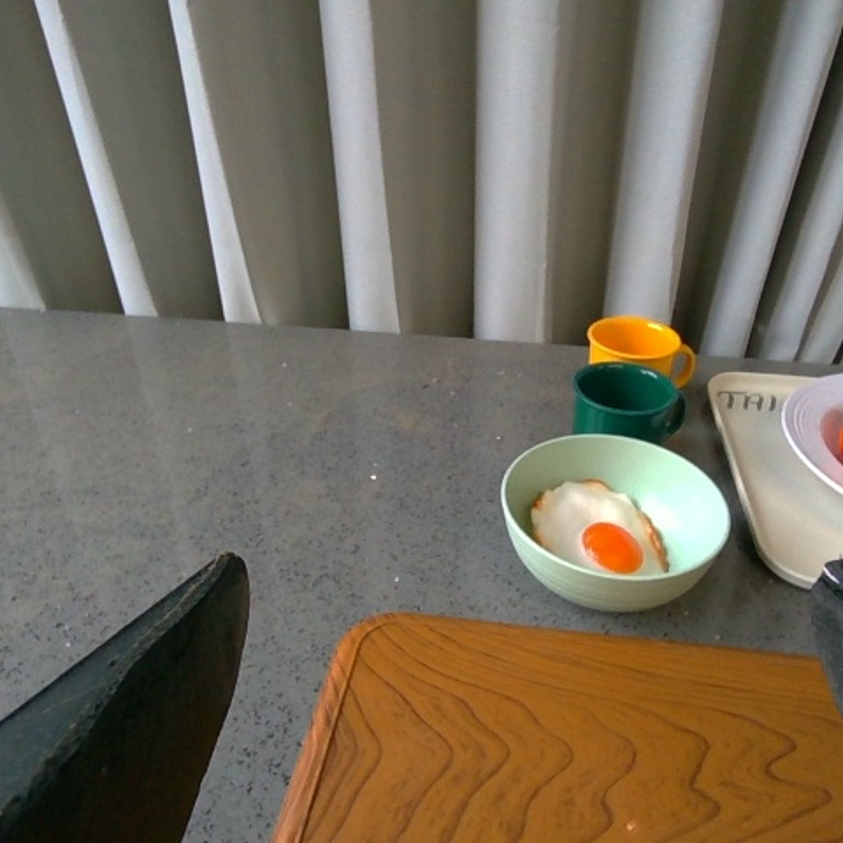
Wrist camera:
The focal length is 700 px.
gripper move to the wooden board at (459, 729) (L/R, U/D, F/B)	Left by 0.4 inches, down by 8.4 inches and forward by 5.3 inches.
